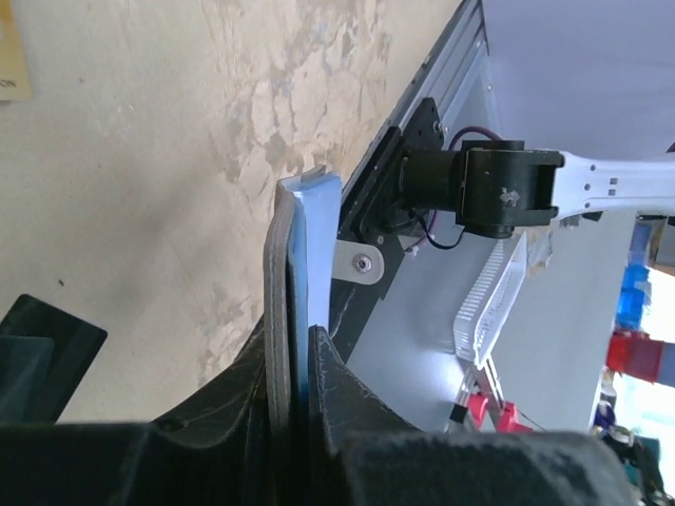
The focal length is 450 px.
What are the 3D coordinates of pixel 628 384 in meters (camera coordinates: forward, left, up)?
(2.575, -1.631, -0.737)

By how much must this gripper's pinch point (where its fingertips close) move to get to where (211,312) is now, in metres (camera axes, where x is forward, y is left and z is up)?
(0.165, 0.074, -0.016)

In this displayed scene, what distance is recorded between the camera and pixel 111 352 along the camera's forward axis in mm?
253

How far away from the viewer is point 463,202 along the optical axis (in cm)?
43.0

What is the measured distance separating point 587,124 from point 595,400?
216.2 cm

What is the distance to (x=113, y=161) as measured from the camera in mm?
237

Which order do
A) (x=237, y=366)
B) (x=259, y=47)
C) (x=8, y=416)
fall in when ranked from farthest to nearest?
(x=259, y=47) → (x=8, y=416) → (x=237, y=366)

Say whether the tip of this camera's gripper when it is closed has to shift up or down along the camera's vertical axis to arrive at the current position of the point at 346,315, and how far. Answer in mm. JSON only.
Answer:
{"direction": "down", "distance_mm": 36}

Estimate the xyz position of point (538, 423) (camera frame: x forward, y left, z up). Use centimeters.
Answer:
(237.5, -104.5, -88.7)

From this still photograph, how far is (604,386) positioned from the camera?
2539 millimetres

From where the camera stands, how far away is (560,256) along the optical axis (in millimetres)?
2831

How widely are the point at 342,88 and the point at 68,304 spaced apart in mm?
281

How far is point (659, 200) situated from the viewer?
452mm

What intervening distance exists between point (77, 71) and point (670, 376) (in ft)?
9.510

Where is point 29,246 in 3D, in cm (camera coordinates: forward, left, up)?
(20.9, 14.7, 0.3)

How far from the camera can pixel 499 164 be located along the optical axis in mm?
401

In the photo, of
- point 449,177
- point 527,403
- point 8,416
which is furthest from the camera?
point 527,403

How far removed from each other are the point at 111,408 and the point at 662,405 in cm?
302.8

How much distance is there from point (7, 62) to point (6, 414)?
6.33 inches

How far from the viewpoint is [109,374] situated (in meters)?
0.255

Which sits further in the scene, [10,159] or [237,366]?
[10,159]

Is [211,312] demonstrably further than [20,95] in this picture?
Yes

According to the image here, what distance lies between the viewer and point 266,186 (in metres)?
0.338

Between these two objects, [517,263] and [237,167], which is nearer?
[237,167]

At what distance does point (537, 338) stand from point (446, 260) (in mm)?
2236

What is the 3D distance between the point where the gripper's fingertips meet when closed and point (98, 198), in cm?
15.2

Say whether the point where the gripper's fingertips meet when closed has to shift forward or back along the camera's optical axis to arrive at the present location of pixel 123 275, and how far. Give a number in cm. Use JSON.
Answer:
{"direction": "forward", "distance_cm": 10.5}
